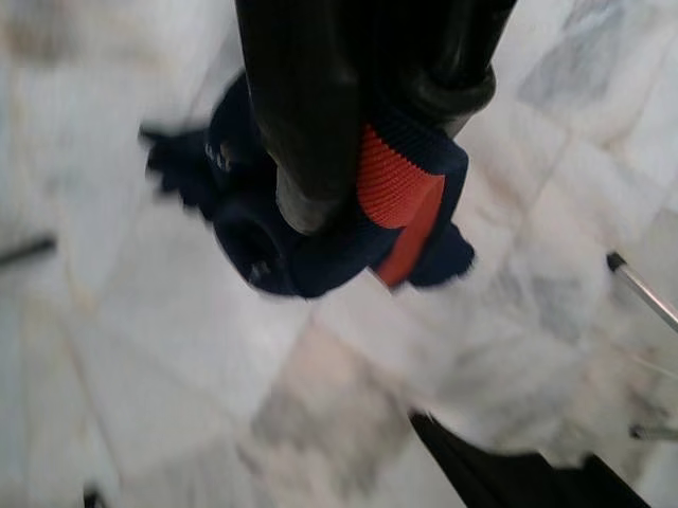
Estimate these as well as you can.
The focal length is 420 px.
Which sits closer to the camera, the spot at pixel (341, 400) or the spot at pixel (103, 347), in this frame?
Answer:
The spot at pixel (103, 347)
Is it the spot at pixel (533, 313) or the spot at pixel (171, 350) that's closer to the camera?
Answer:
The spot at pixel (171, 350)
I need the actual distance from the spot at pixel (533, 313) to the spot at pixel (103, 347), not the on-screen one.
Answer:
771 millimetres
